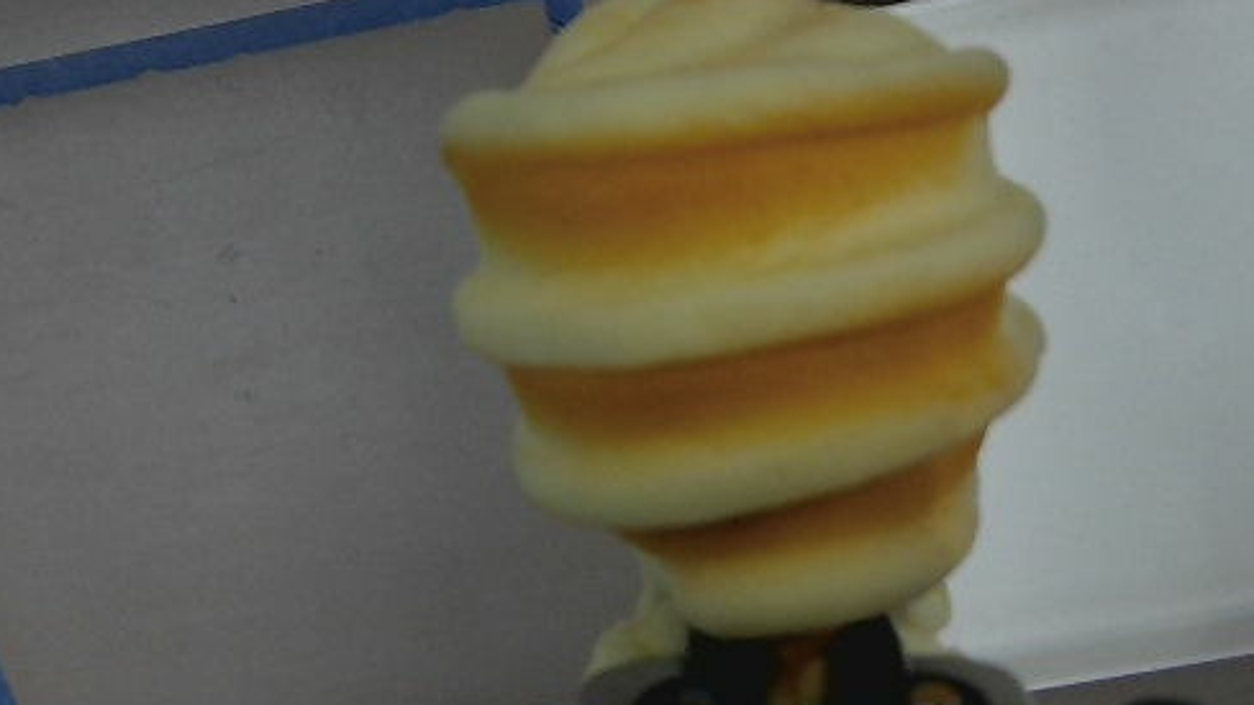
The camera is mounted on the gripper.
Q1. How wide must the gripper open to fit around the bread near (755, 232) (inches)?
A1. The true width of the bread near (755, 232) is 2.2 in.

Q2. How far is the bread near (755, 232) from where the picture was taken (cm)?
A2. The bread near (755, 232) lies at roughly 10.5 cm from the camera.

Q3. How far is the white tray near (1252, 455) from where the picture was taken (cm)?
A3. The white tray near (1252, 455) has a depth from the camera of 35.6 cm.

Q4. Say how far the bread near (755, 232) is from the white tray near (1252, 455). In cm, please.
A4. The segment joining the bread near (755, 232) and the white tray near (1252, 455) has a length of 30.8 cm.

